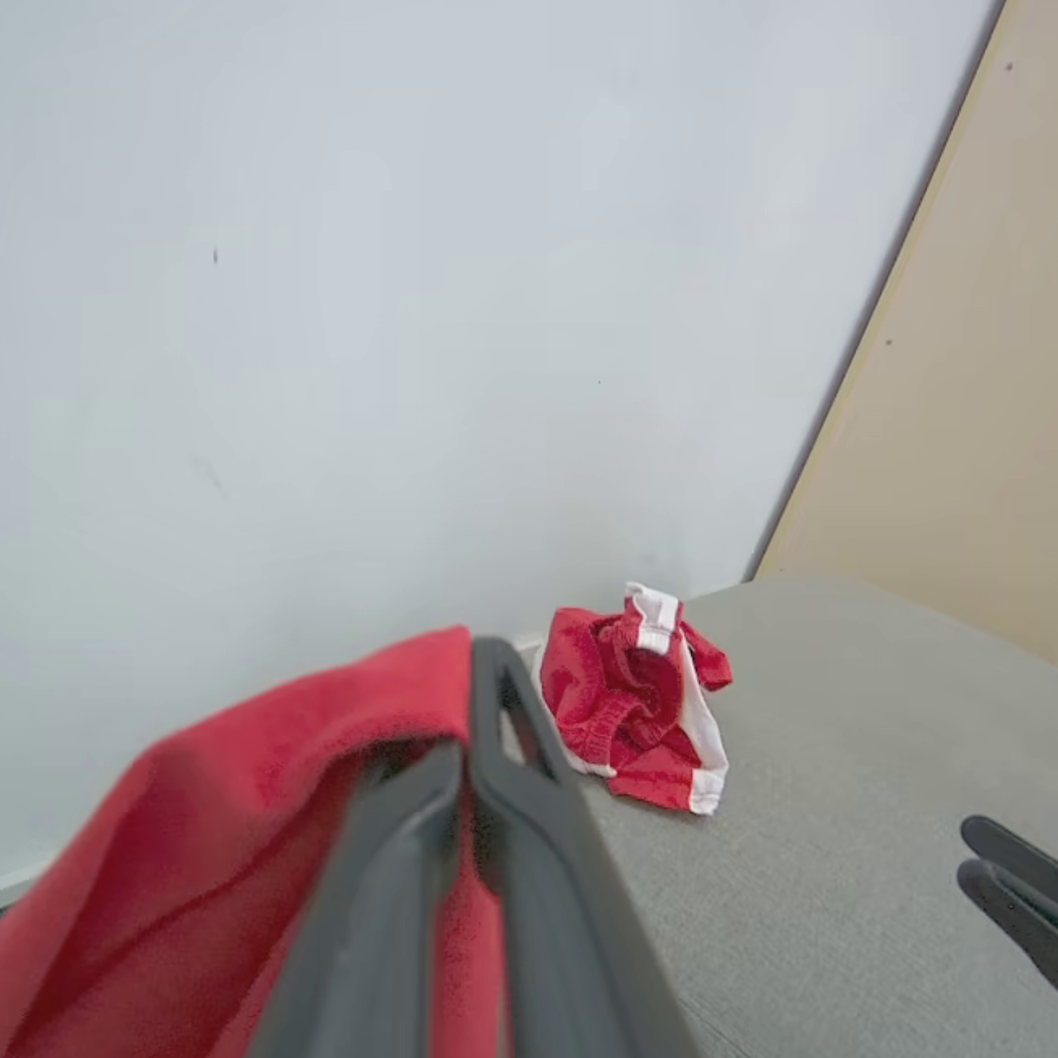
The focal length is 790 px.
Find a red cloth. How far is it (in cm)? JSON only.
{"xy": [626, 714], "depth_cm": 53.5}
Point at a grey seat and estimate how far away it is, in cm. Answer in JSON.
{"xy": [885, 1029], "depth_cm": 40.9}
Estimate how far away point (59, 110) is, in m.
0.45
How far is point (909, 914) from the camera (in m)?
0.48
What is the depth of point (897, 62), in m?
1.13
